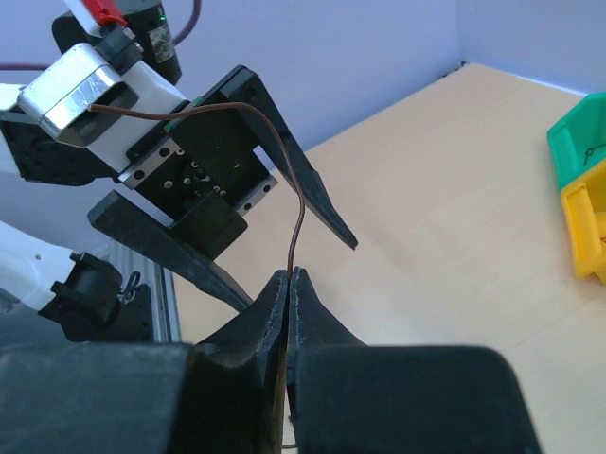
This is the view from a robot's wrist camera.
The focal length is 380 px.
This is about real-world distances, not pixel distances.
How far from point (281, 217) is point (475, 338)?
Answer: around 0.346 meters
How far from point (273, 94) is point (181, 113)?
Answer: around 0.528 meters
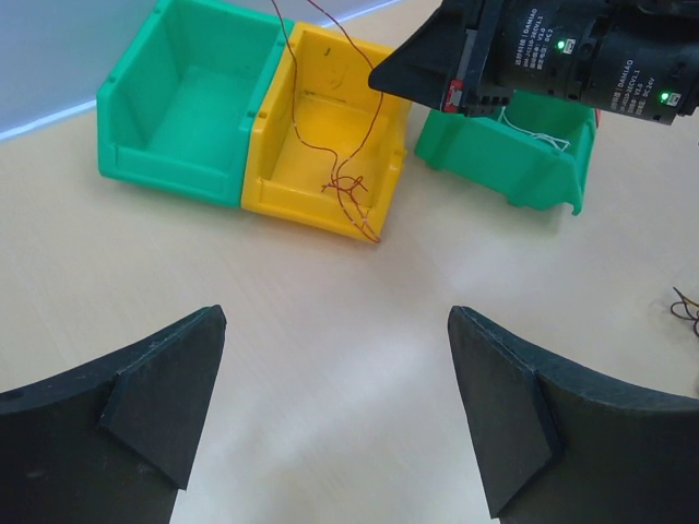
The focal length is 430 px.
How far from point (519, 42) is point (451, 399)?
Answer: around 0.257 meters
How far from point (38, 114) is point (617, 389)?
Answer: around 0.502 meters
